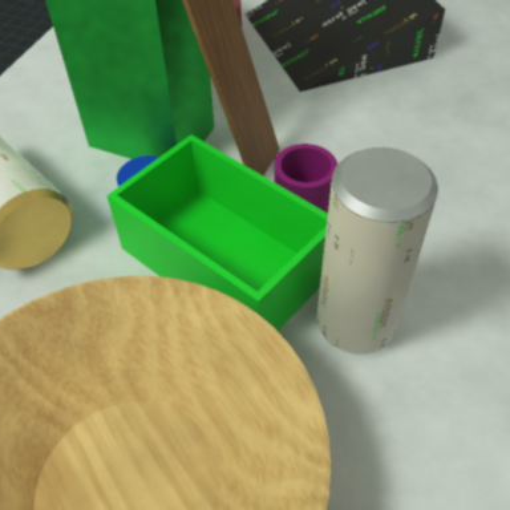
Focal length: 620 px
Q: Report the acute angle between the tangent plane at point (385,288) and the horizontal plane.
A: approx. 90°
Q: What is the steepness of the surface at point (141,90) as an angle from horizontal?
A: approx. 90°
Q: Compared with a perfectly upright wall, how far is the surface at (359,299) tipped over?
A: approx. 0°
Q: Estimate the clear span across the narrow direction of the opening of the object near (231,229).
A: approx. 0.072 meters
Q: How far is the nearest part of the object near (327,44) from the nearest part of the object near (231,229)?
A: approx. 0.153 meters
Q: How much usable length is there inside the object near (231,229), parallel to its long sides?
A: approx. 0.124 meters
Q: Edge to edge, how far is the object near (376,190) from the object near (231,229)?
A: approx. 0.009 meters
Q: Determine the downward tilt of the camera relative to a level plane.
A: approx. 51°
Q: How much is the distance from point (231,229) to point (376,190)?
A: approx. 0.176 meters
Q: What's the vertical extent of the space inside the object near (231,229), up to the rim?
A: approx. 0.051 meters
